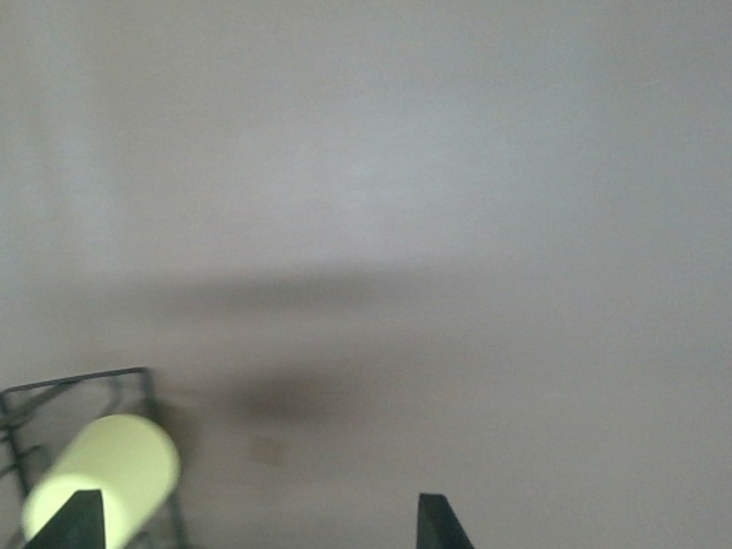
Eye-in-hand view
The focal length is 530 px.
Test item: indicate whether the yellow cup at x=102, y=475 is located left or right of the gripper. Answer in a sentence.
With respect to the fingers, the yellow cup at x=102, y=475 is located on the left.

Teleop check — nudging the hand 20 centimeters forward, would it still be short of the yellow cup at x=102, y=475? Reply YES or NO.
NO

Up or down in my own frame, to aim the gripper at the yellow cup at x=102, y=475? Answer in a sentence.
For pointing at the yellow cup at x=102, y=475, the required vertical shift in the tool frame is down.

